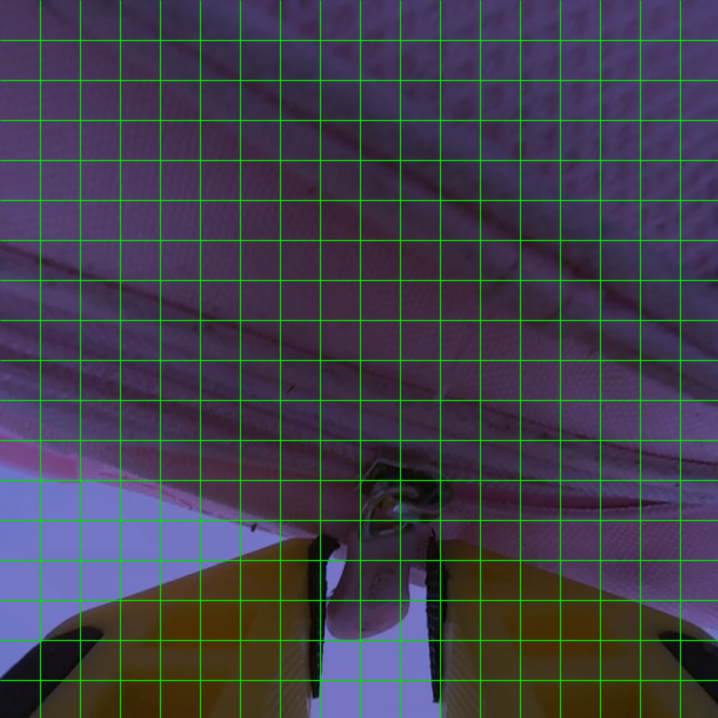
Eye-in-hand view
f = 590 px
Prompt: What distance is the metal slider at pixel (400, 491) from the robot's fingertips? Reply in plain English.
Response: I estimate 0.027 m.

